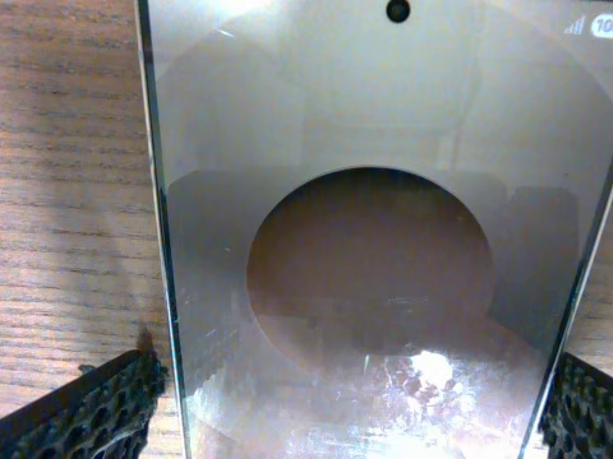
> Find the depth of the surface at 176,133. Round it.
Around 7 centimetres.
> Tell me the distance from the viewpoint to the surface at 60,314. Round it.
Around 10 centimetres.
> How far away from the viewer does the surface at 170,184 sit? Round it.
Around 8 centimetres.
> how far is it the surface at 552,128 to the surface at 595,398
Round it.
Around 5 centimetres.
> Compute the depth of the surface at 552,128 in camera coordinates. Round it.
Around 6 centimetres.
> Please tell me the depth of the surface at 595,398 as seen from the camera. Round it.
Around 7 centimetres.
